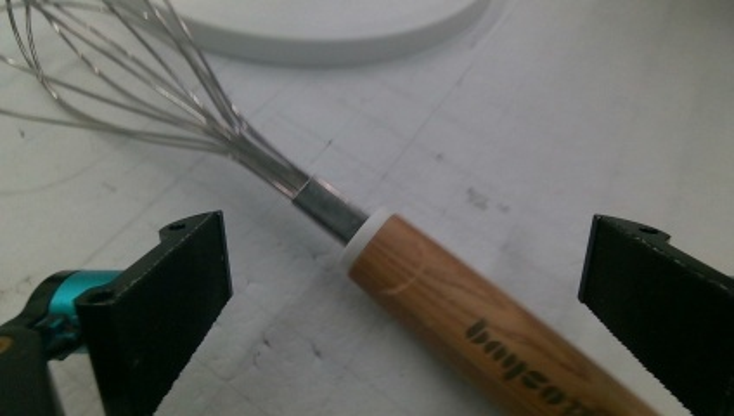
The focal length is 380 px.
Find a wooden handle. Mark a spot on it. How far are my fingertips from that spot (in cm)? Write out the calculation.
Where the fingertips would meet: at (401, 229), depth ≈ 11.2 cm
Wooden handle: at (527, 368), depth ≈ 8.5 cm
Ahead = object depth - fingertip depth = 8.5 - 11.2 = -2.7 cm
Right of the fingertips ≈ 2.6 cm
Down from the fingertips ≈ 3.0 cm
Distance = sqrt(ahead^2 + right^2 + down^2) = sqrt((-2.7)^2 + 2.6^2 + 3.0^2) = 4.8 cm
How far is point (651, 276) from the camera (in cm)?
7.3
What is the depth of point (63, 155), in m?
0.122
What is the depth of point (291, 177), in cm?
12.5
